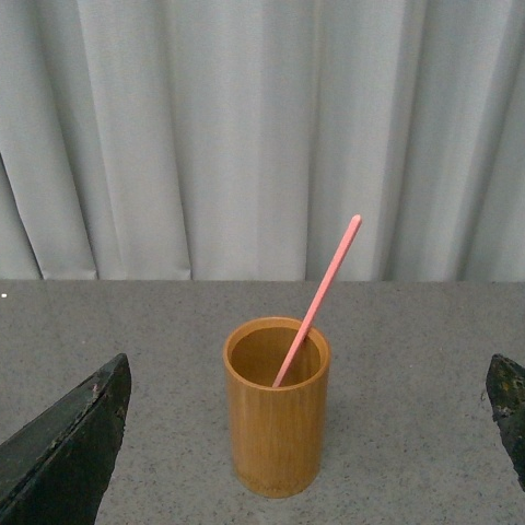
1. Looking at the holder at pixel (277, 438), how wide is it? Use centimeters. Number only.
7.2
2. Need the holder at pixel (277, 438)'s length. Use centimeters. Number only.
14.7
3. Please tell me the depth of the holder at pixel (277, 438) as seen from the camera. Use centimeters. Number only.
31.8
